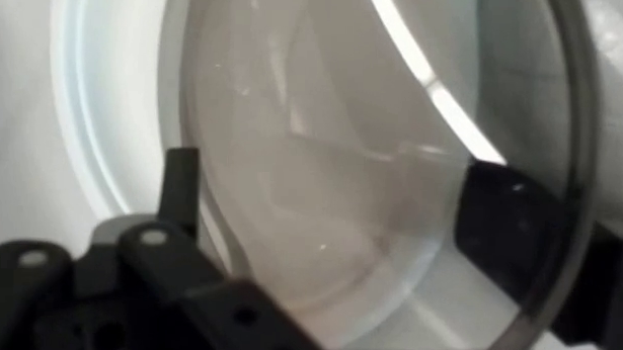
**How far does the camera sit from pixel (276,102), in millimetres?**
196

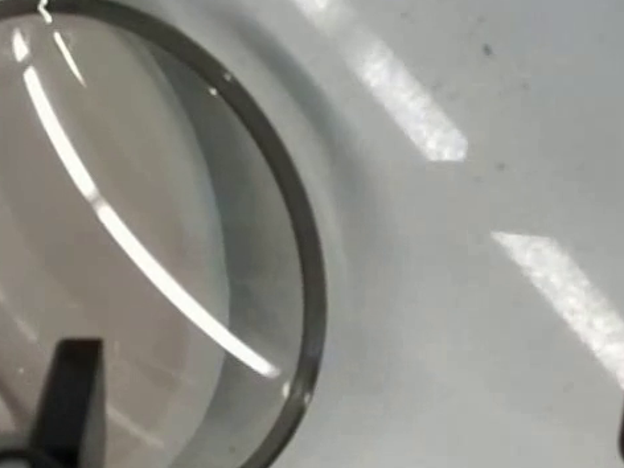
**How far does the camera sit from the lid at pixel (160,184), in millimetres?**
237

